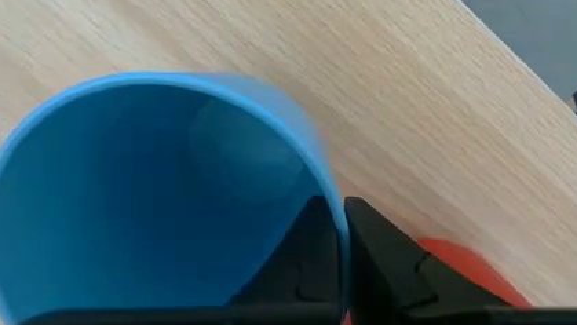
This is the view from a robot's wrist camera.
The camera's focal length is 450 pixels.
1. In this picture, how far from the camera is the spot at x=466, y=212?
0.205 m.
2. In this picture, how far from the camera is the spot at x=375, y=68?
0.195 m.
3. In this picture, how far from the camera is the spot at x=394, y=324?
0.062 m.
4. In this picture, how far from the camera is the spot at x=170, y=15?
0.195 m.
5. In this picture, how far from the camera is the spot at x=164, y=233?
0.149 m.
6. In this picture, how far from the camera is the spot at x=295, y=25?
0.193 m.
